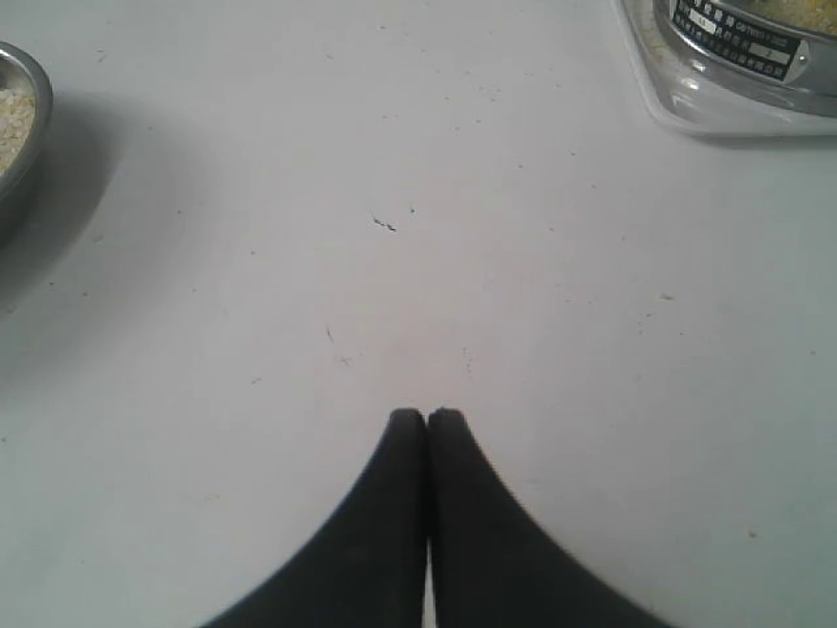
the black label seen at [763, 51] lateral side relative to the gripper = right
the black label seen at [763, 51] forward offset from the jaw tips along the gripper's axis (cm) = 26.6
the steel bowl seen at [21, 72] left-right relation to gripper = left
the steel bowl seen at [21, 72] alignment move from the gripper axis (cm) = 21.8 left, 5.6 up
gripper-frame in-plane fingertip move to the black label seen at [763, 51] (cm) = 18.2 right, 6.7 up
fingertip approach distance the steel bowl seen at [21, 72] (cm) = 27.3
